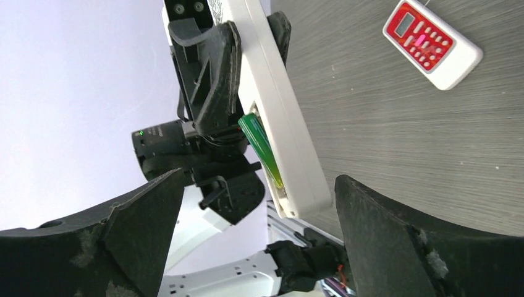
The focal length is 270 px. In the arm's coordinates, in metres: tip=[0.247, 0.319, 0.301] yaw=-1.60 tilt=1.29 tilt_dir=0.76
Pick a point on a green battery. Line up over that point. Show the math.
Green battery: at (251, 128)
Where the gripper would land: right of the picture
Offset right in the picture ~ 0.005 m, after correcting for the viewing angle (in raw pixels, the point is left of the landing spot)
Offset up in the picture ~ 0.029 m
Picture right, in the arm's axes = (cos(yaw), sin(yaw)) = (cos(-1.60), sin(-1.60)) = (-0.029, -1.000)
Picture up, in the arm's axes = (-sin(yaw), cos(yaw)) = (1.000, -0.029)
Move = offset right * picture right + offset up * picture up = 0.005 * (-0.029, -1.000) + 0.029 * (1.000, -0.029) = (0.029, -0.006) m
Goal = tip + move = (0.247, 0.319) + (0.029, -0.006) = (0.276, 0.313) m
Distance to move = sqrt(0.029**2 + (-0.006)**2) = 0.030 m
Lined up already (within 0.02 m)? 0.030 >= 0.02, so no
